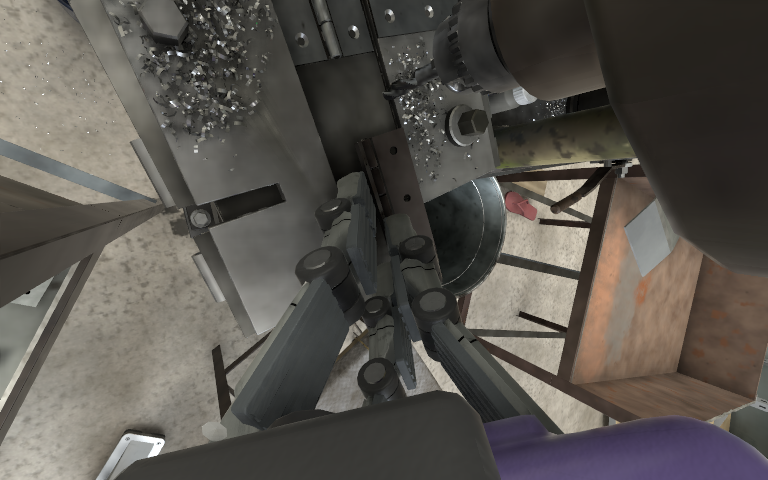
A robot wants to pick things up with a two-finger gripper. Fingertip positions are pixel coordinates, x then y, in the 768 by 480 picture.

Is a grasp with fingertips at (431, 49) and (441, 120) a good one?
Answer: No

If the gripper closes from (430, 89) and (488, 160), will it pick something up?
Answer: Yes

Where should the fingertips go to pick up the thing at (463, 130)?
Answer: [[454, 86], [466, 164]]

